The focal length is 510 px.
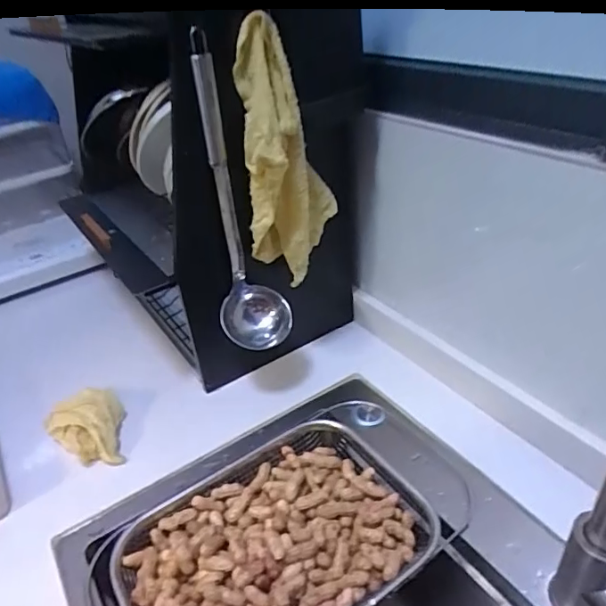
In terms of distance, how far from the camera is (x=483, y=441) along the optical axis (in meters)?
0.61

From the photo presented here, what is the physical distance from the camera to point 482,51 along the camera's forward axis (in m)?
0.82

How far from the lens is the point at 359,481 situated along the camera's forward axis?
1.890 feet

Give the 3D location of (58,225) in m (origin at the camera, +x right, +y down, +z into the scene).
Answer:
(-0.436, -0.139, 0.918)

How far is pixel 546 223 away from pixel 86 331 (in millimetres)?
763

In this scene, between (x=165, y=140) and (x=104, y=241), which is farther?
(x=104, y=241)

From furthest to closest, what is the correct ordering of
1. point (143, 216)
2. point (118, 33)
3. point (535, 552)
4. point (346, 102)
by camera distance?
1. point (143, 216)
2. point (118, 33)
3. point (346, 102)
4. point (535, 552)

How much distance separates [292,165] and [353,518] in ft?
1.24

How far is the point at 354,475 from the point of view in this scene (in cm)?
58.9

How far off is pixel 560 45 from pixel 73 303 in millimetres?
964

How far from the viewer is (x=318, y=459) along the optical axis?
1.965ft

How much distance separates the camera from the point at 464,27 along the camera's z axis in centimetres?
73.3

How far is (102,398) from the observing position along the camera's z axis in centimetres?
63.9

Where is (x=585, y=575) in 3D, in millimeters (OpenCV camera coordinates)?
(220, 212, 401)

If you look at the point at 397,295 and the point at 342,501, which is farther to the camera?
the point at 397,295

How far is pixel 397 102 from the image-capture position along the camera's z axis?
566 millimetres

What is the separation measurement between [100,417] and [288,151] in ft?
1.26

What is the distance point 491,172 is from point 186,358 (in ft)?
1.59

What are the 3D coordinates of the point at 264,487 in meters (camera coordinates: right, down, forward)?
(-0.044, 0.209, 0.583)

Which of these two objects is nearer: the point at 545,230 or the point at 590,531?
the point at 590,531

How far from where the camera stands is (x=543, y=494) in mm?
554

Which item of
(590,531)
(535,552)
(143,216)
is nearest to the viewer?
(590,531)

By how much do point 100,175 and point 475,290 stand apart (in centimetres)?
64.5
